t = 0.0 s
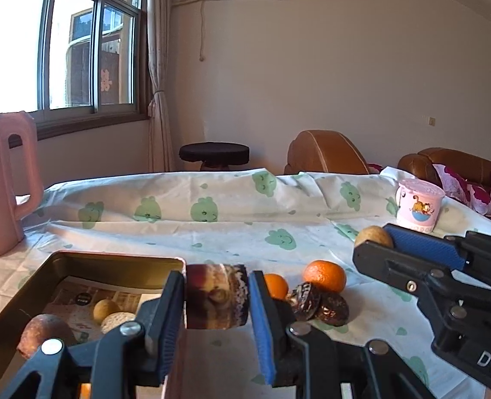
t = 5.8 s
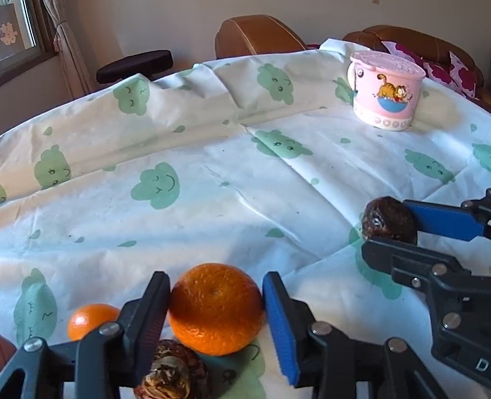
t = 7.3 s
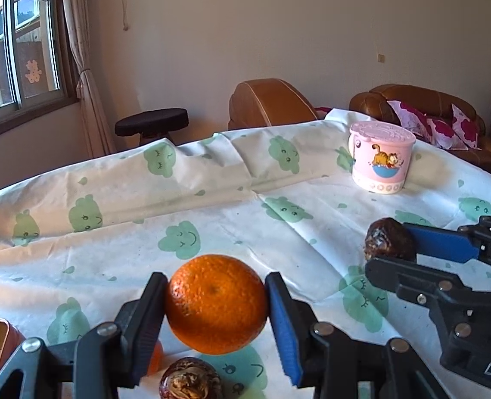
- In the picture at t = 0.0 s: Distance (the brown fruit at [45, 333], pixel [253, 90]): 8.5 feet
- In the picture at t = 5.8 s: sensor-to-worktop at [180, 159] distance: 0.8 feet
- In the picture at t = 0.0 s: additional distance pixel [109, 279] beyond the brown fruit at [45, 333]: 0.4 feet
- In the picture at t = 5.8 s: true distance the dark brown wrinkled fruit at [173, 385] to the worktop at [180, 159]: 0.7 feet
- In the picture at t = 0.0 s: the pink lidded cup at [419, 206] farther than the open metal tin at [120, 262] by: 0.6 feet
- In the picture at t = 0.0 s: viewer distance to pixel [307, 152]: 5.4 feet
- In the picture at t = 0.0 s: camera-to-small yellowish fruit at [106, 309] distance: 0.6 feet
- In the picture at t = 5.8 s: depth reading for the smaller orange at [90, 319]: 0.3 feet
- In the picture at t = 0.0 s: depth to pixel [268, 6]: 6.9 feet
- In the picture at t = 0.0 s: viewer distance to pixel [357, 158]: 4.5 feet
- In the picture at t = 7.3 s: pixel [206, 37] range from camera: 6.7 feet
